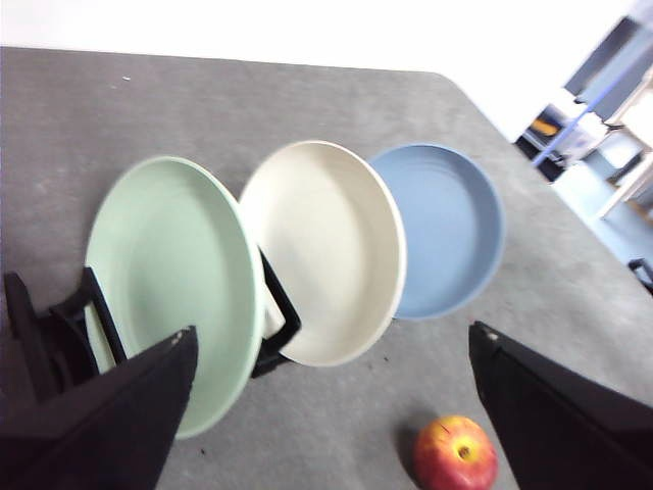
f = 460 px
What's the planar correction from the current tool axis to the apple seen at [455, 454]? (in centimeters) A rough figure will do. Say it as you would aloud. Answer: Eleven centimetres to the right, then twenty-four centimetres down.
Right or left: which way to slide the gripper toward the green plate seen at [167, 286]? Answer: Left.
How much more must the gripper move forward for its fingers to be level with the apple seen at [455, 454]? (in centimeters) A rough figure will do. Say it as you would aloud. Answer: Twenty-one centimetres.
